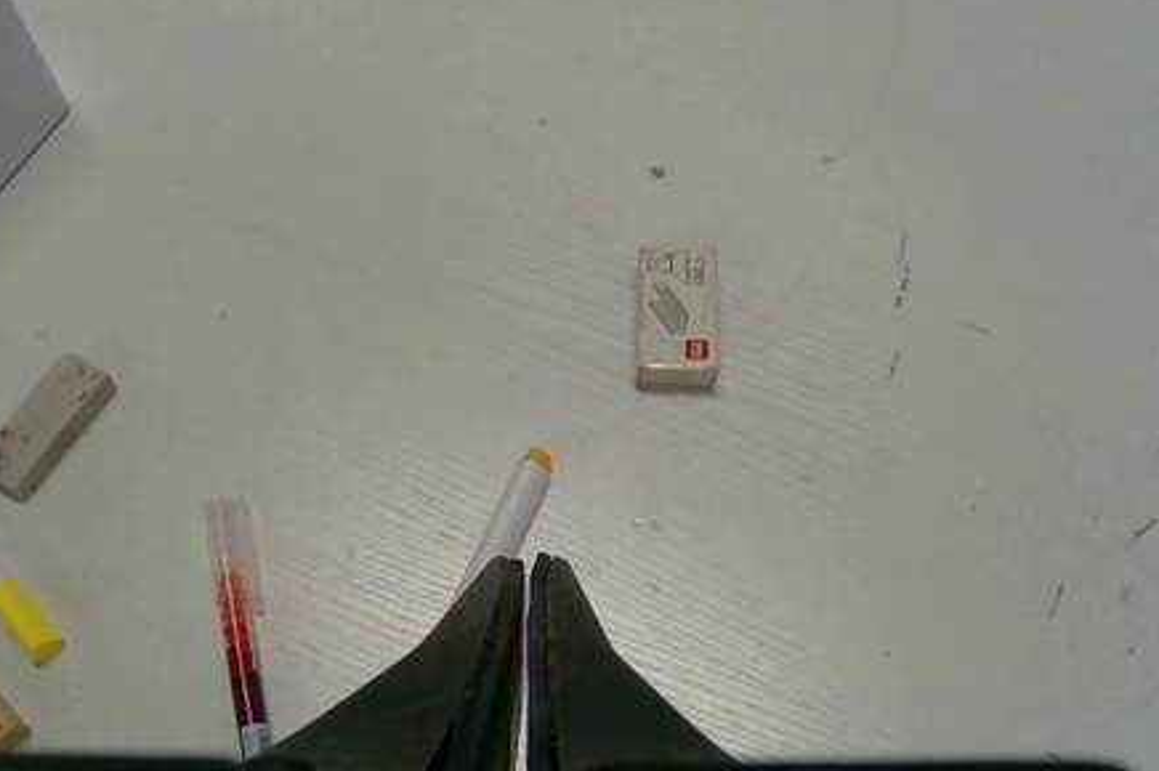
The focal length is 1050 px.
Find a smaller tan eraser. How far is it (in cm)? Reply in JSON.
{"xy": [73, 392], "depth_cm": 38.3}
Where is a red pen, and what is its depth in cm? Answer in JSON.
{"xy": [227, 517], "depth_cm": 37.5}
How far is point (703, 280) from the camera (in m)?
0.399
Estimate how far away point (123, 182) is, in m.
0.436
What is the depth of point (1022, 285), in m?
0.418
